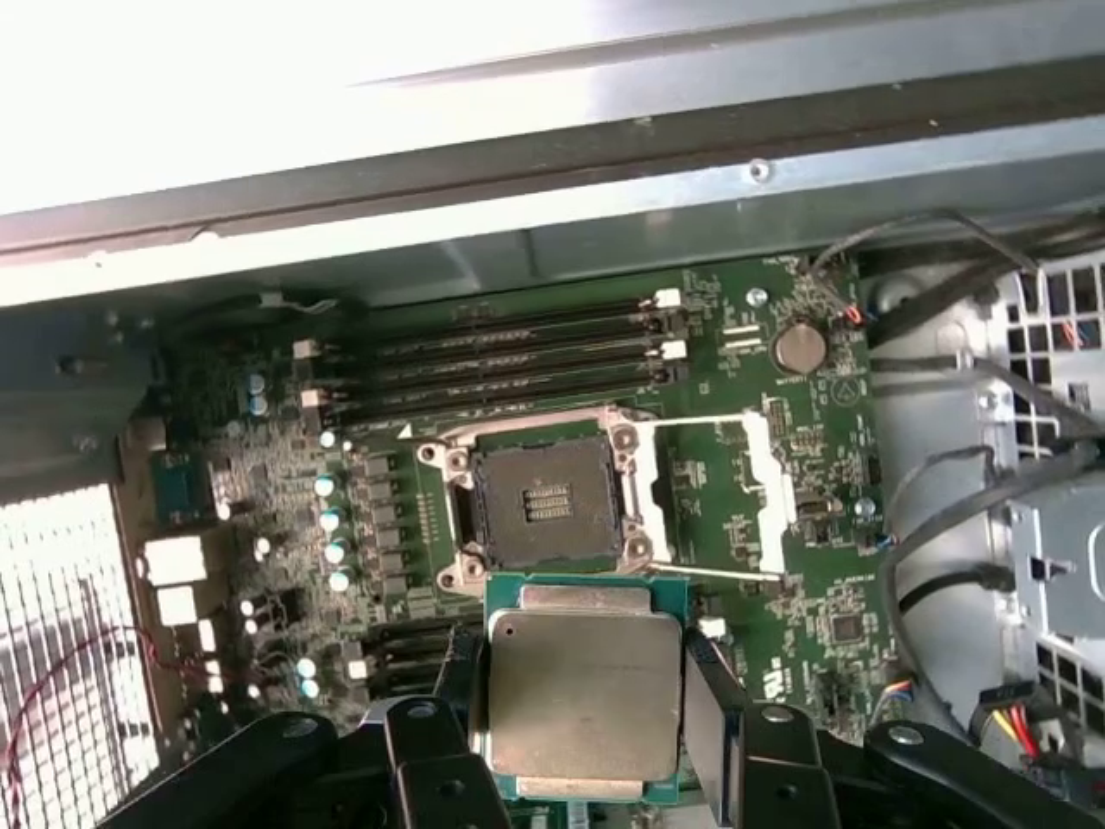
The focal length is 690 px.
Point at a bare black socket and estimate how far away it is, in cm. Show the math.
Position in the image: (544, 501)
Edge pixels: (478, 509), (617, 497)
Size in pixels = √((617 - 478)² + (509 - 497)²) = 140 px
Physical size ≈ 5.9 cm
Distance = focal length · physical size / size in pixels = 690 · 5.9 / 140 = 29.1 cm
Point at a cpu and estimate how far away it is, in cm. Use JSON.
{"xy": [582, 693], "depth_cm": 14.9}
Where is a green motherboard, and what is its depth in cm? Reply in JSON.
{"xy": [347, 520], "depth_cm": 29.7}
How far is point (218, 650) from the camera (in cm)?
28.8
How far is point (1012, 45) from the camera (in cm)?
30.3
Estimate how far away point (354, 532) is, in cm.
29.7
